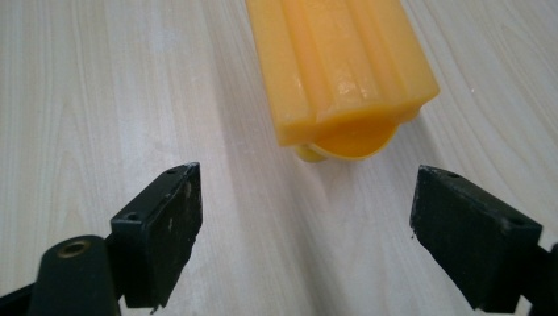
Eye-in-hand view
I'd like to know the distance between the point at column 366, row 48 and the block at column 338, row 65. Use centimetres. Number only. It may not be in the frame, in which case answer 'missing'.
1.6
